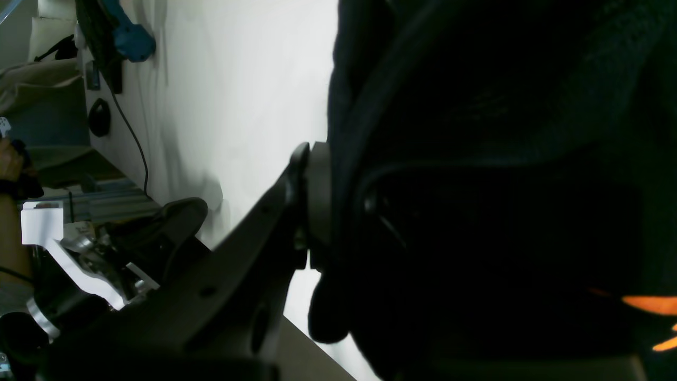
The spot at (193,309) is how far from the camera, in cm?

It's about 5.4 cm away.

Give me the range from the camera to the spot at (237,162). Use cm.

32.7 cm from the camera.

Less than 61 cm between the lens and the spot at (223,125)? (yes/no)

yes

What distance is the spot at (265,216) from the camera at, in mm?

Depth: 82 mm.

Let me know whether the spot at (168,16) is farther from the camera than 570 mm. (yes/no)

no

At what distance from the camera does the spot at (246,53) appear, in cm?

I'd say 28.8 cm.

